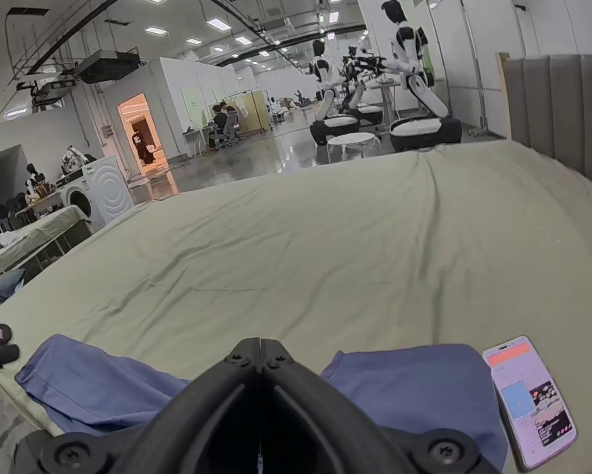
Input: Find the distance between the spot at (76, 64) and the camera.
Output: 4.61 m
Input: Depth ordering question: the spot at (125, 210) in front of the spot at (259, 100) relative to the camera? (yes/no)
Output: yes
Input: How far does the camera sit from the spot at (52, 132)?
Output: 4.94 m
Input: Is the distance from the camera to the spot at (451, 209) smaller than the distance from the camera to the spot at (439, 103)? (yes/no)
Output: yes
